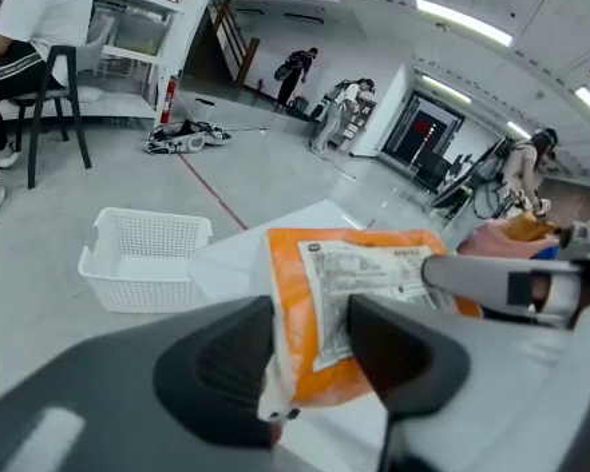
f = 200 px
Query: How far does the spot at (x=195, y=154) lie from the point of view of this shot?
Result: 138.6 cm
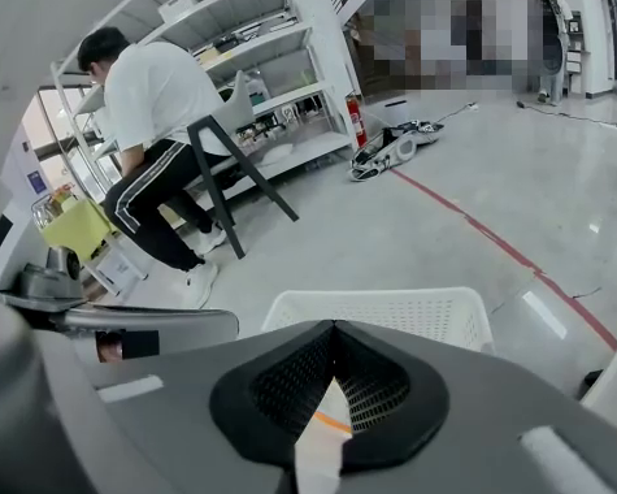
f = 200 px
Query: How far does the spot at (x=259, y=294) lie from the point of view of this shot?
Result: 74.4 cm
